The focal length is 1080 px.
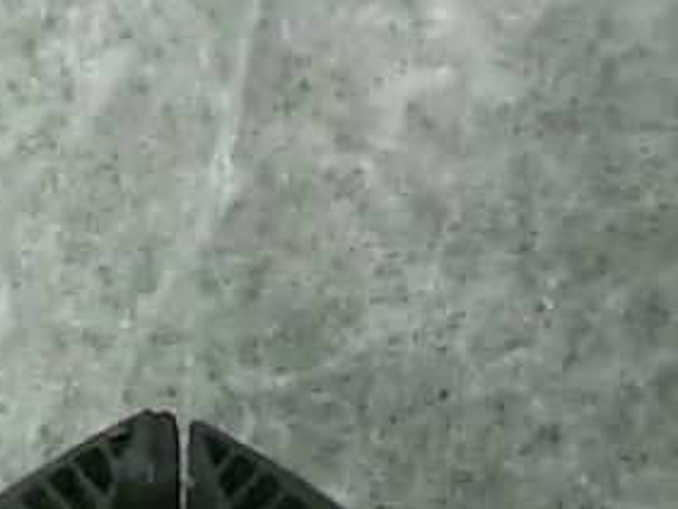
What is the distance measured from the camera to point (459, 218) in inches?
5.59

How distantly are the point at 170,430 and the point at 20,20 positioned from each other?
0.058 m

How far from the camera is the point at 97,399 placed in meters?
0.138

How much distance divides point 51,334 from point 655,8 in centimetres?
8.9

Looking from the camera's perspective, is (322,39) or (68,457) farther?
(322,39)

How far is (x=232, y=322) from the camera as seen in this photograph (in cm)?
13.9

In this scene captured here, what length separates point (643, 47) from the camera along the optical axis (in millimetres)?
145

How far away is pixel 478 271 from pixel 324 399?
2.6cm

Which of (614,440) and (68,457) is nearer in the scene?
(68,457)

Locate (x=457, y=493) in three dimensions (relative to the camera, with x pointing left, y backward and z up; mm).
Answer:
(-15, -138, -30)

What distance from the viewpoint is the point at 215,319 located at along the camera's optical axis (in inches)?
5.49

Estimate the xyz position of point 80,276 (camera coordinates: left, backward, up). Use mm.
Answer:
(34, -139, -3)

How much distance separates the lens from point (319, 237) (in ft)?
0.463

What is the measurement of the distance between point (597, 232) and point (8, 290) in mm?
76

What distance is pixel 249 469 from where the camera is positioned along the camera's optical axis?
0.120m

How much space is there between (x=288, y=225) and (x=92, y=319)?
2.8cm

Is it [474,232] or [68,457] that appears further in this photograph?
[474,232]

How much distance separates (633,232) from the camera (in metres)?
0.142

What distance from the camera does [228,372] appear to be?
13.9cm

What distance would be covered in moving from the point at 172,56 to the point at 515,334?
0.189 feet

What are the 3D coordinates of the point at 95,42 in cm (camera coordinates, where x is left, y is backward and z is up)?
(3.2, -14.3, 2.8)
